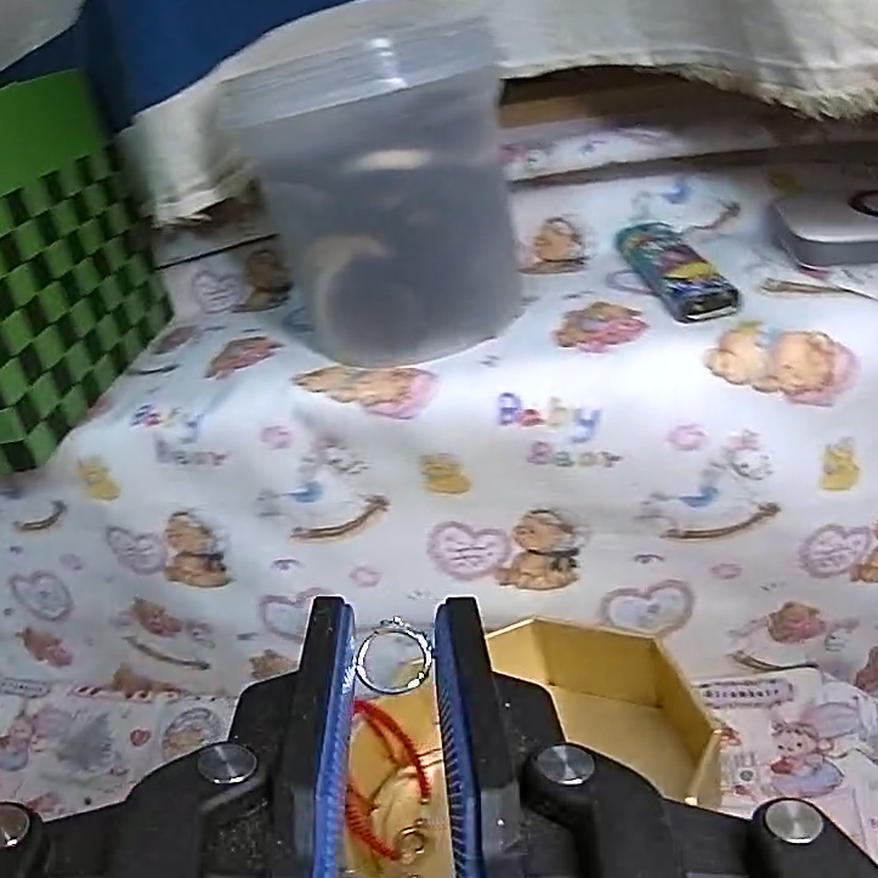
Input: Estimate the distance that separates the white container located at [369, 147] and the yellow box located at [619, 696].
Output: 21cm
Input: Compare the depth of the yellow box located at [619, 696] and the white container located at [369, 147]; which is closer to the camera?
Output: The white container
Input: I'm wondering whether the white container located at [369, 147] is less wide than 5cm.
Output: No
